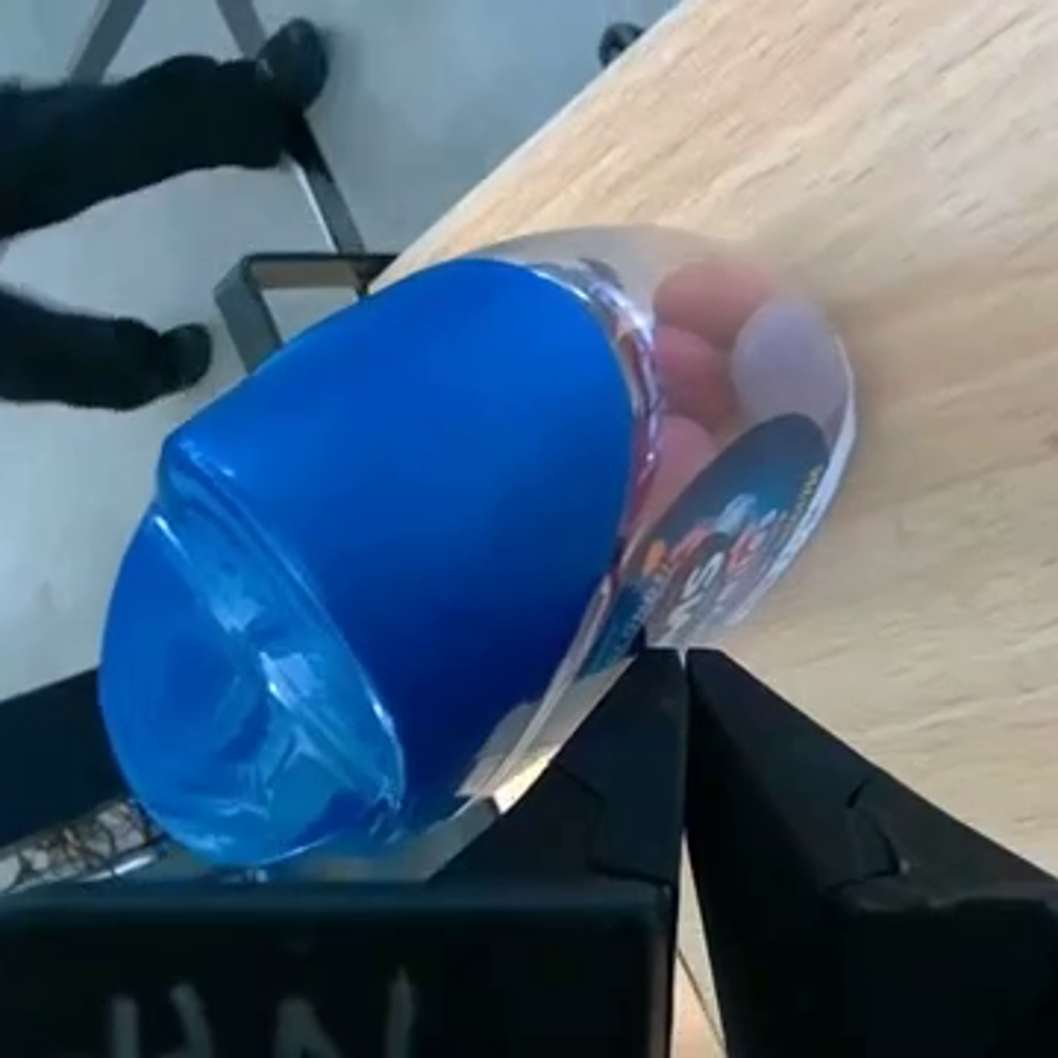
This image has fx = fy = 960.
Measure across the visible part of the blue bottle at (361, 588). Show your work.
Physical size ~ 6.6 cm
Endpoints: (122, 760), (657, 376)
Apparent size = sqrt((657 - 122)**2 + (760 - 376)**2) = 659 px
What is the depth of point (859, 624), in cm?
14.3
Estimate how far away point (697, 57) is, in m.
0.14
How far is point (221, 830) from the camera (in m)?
0.09
